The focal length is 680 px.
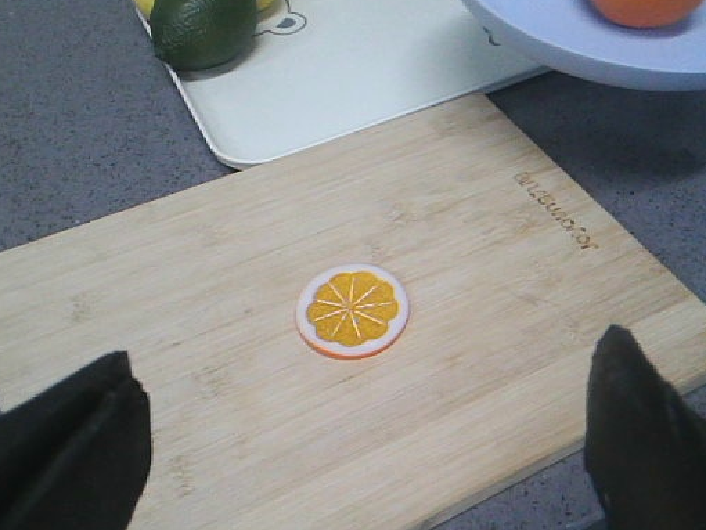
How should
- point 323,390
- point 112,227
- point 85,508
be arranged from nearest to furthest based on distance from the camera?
point 85,508, point 323,390, point 112,227

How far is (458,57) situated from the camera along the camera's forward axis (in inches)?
20.25

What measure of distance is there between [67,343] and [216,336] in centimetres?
7.4

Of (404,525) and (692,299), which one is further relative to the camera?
(692,299)

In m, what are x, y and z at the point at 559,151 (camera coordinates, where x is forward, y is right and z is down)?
(0.434, 0.134, -0.074)

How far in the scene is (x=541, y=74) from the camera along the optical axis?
488mm

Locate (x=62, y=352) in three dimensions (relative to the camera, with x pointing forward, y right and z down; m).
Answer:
(0.343, -0.142, 0.043)

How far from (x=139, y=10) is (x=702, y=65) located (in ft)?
1.41

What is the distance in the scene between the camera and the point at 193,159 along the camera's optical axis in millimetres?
457

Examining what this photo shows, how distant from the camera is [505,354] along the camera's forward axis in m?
0.32

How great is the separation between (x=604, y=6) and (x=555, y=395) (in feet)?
0.78

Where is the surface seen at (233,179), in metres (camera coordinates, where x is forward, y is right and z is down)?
(0.420, -0.073, -0.053)

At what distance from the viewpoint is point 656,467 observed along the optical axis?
8.4 cm

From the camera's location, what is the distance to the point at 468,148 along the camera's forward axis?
0.42 metres

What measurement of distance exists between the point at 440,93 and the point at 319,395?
262mm

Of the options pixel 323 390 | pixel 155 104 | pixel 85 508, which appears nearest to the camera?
pixel 85 508

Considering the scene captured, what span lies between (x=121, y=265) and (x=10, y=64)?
276mm

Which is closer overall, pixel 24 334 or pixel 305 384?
pixel 305 384

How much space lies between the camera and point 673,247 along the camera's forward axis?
37.3 centimetres

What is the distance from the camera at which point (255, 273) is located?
369 mm

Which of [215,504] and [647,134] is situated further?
[647,134]

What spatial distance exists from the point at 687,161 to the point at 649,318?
14.4 centimetres

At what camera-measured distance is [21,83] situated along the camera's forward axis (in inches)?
21.01
